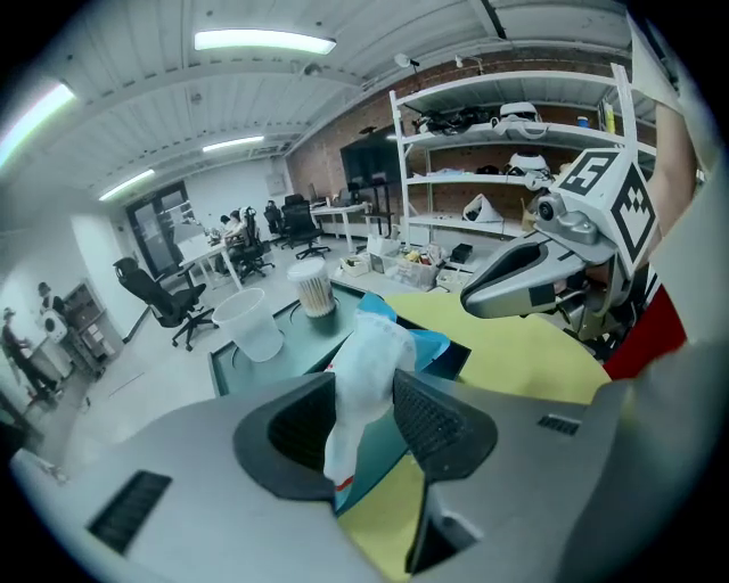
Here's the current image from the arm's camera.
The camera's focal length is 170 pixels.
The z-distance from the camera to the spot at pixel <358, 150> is 92 inches.
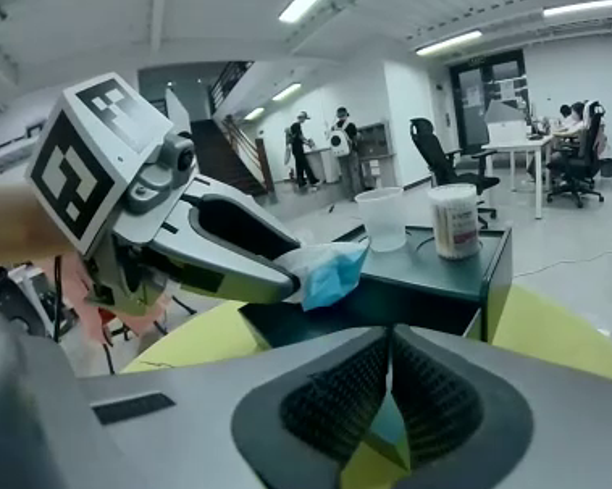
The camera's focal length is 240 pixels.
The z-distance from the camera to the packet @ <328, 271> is 7 inches.
